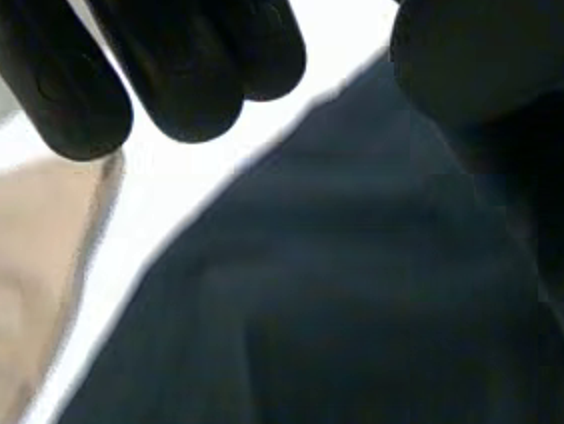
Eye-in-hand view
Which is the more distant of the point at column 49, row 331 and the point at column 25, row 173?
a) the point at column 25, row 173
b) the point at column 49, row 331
a) the point at column 25, row 173
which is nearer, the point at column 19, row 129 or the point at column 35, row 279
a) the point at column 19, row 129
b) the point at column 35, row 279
b) the point at column 35, row 279
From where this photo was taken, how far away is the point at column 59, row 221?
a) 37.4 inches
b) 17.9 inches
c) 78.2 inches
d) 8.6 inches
b) 17.9 inches
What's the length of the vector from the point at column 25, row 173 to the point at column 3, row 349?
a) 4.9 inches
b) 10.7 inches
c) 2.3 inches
a) 4.9 inches
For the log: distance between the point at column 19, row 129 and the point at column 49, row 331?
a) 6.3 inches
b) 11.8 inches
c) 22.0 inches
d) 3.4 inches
b) 11.8 inches
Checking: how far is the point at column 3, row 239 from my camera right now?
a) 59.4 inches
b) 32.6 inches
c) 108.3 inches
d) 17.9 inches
d) 17.9 inches
